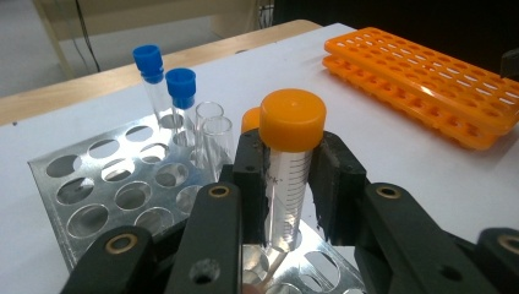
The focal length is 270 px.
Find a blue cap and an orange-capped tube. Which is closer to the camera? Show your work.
Blue cap: pixel (146, 55), depth: about 15.1 cm
Orange-capped tube: pixel (293, 113), depth: about 8.8 cm
Comparison: 8.8 < 15.1
Closer: orange-capped tube
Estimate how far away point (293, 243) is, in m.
0.123
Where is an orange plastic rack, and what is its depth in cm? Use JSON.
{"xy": [447, 93], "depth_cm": 30.6}
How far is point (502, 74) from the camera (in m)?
0.262
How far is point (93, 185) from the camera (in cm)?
14.7
